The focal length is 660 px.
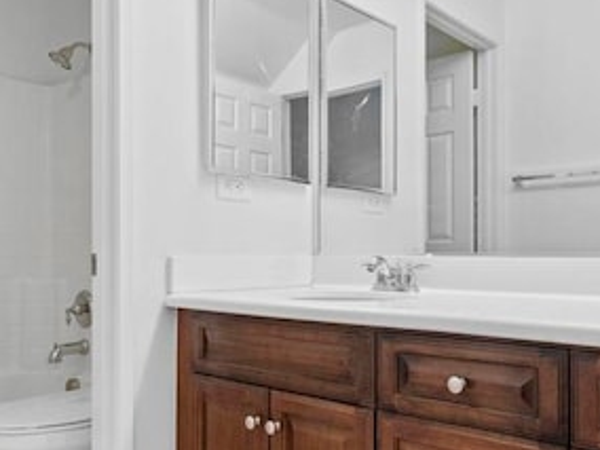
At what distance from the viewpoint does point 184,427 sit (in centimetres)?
174

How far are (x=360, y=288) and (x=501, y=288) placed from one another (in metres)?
0.46

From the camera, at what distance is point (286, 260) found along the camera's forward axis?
2.12 m

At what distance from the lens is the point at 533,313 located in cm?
118

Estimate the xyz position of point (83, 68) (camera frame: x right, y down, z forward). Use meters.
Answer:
(-0.98, -0.72, 3.19)

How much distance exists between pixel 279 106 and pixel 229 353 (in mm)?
877

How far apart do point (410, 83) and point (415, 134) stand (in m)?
0.16

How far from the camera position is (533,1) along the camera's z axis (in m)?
1.75

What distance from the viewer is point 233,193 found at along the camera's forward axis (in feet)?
6.50

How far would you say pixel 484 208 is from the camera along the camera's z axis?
184cm

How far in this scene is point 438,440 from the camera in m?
1.16

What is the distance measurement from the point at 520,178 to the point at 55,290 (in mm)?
2325

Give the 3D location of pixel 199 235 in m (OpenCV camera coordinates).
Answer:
(-0.27, 0.03, 1.88)

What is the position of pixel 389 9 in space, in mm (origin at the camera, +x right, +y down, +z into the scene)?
(293, -685, 2109)

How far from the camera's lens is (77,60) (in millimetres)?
3202

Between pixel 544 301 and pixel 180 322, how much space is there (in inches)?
36.7

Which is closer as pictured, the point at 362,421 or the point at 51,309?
the point at 362,421

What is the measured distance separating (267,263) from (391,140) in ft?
1.80

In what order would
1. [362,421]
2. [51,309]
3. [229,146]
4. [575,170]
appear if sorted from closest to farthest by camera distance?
[362,421]
[575,170]
[229,146]
[51,309]

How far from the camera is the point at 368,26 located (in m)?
2.16

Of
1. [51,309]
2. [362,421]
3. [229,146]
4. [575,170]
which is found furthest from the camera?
[51,309]

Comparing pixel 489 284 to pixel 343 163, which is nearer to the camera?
pixel 489 284

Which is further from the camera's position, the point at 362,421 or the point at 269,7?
the point at 269,7
